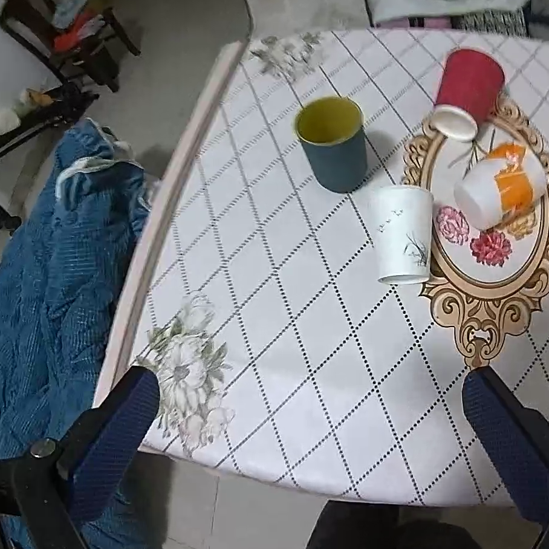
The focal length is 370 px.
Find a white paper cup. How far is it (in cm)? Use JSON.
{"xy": [402, 211], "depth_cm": 35.1}
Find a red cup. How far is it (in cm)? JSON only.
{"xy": [473, 80], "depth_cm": 39.0}
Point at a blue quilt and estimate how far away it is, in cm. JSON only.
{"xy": [59, 276], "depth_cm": 81.2}
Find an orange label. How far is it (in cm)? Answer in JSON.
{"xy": [513, 183], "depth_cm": 33.3}
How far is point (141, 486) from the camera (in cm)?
106.0
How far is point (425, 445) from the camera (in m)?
0.326
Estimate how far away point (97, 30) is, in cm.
156.8
